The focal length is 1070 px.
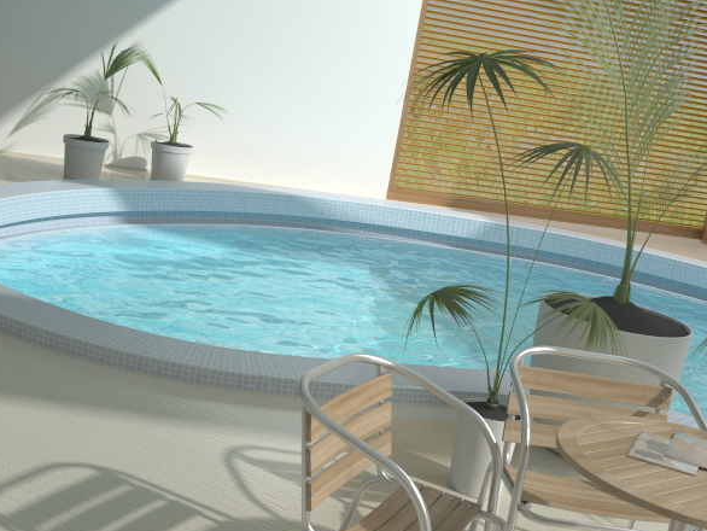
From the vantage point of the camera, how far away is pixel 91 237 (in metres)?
8.53

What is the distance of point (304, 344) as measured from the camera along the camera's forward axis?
262 inches

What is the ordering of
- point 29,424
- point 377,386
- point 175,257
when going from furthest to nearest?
point 175,257 → point 29,424 → point 377,386

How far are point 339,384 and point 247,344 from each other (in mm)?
1590

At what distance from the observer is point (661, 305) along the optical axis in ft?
32.7

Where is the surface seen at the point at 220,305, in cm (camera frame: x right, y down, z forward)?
(-90, 27, 720)

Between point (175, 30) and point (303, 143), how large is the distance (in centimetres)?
175

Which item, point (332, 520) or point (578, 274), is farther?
point (578, 274)

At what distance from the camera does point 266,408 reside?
15.4 ft

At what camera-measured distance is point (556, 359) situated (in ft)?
15.2

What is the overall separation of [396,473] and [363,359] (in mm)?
597

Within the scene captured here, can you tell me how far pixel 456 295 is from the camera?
4.40 meters

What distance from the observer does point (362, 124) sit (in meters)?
11.3

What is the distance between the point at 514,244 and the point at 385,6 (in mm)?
2787

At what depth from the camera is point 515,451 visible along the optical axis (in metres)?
4.74

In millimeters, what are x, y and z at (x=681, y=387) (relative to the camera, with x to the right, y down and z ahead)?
(1076, 402, 3592)

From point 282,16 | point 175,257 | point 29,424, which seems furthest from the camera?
point 282,16

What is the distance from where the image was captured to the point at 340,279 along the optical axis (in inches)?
341

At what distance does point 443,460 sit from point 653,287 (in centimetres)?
683

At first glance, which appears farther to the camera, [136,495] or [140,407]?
[140,407]

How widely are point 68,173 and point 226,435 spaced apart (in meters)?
5.79

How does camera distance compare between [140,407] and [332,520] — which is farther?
[140,407]

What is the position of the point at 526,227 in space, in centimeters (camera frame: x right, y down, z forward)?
(176, -39, 1098)
